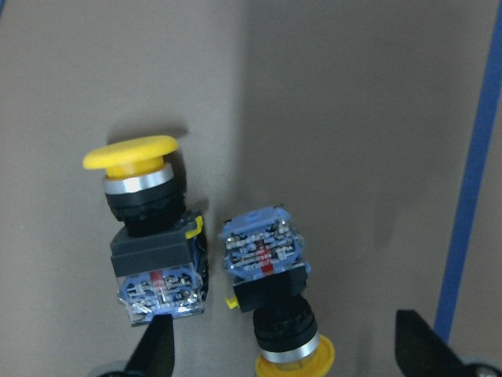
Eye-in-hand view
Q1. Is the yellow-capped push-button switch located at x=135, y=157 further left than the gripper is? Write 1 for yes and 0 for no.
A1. 1

